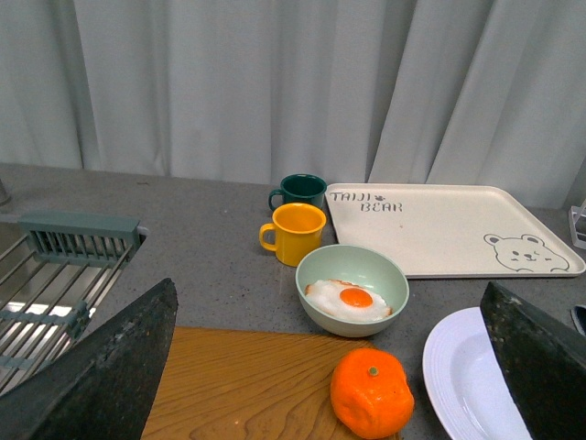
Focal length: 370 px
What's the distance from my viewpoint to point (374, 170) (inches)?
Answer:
28.2
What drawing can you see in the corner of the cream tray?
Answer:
There is a simple line drawing of a bear's face.
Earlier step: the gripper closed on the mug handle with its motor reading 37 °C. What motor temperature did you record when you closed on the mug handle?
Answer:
37 °C
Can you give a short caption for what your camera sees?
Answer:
A kitchen counter holds two mugs, a bowl with a fried egg, a tray, a white plate and an orange fruit on a wooden board.
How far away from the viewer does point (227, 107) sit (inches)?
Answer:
26.2
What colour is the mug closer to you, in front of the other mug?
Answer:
The closer mug is yellow.
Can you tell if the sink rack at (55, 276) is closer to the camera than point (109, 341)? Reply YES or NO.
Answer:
NO
